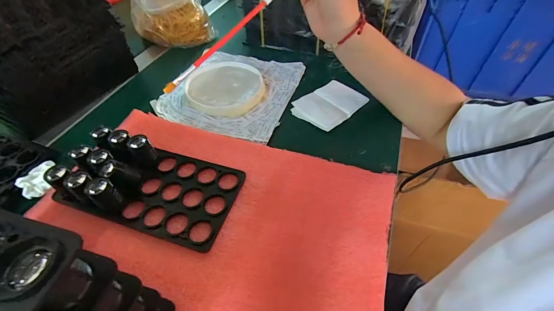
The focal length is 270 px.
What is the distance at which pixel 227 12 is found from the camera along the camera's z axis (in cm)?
60.1

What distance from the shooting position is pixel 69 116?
1.277 feet

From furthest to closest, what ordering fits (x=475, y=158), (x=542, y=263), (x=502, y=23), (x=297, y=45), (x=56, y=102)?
1. (x=502, y=23)
2. (x=297, y=45)
3. (x=56, y=102)
4. (x=475, y=158)
5. (x=542, y=263)

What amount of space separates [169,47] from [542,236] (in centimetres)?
58.7

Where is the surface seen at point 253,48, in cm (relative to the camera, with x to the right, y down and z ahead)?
(-4.7, -21.2, 53.3)

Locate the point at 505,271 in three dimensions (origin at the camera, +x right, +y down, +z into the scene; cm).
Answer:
(19.8, 10.0, 23.4)

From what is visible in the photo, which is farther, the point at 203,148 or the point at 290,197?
the point at 203,148

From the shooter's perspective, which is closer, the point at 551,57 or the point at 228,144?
the point at 228,144

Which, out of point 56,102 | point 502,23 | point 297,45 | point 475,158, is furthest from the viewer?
point 502,23

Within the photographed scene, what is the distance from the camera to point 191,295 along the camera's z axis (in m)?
0.239

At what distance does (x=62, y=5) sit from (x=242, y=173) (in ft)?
1.071

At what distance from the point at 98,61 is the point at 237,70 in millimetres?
208

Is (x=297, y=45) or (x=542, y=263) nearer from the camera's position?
(x=542, y=263)

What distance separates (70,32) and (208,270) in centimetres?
36.9

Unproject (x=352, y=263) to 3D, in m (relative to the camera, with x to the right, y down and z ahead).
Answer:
(0.069, 0.099, 0.249)

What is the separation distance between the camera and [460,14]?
0.709 meters

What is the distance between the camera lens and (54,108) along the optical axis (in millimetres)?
372

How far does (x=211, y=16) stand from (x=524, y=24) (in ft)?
2.609

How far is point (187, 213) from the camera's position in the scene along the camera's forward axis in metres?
0.286

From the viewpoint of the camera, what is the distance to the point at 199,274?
250 mm

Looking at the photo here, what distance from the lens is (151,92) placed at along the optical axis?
1.587ft

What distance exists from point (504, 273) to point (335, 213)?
0.492 ft

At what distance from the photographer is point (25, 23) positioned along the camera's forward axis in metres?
0.323
